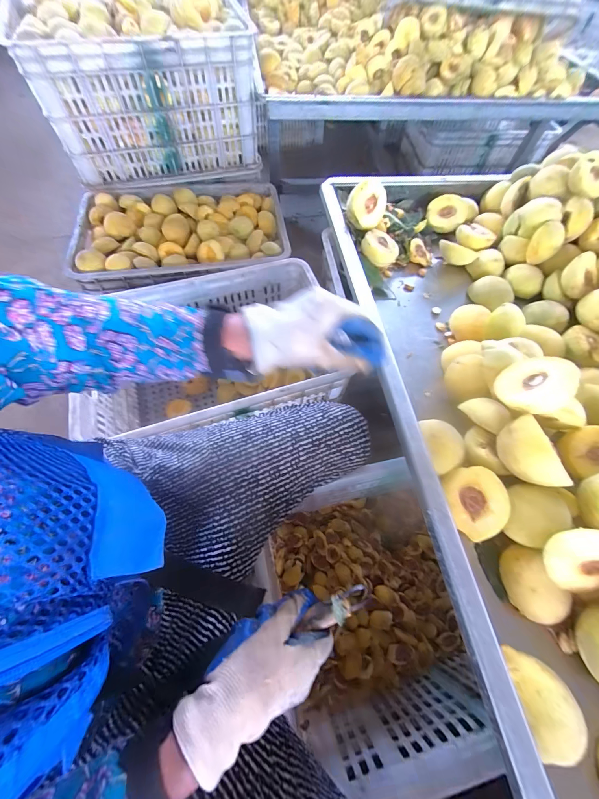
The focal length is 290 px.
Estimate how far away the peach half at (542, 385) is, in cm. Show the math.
Opposite edges: (493, 384), (579, 384)
True span: about 9.3 cm
Span in pixels = 579 - 493 = 86 px
Distance from the camera = focal length * true span / span in pixels = 290 * 9.3 / 86 = 31.4 cm
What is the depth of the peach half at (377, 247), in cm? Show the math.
Opposite edges: (364, 234), (394, 263)
True span: about 7.3 cm
Span in pixels = sqrt((394 - 364)^2 + (263 - 234)^2) = 42 px
Distance from the camera = focal length * true span / span in pixels = 290 * 7.3 / 42 = 50.4 cm
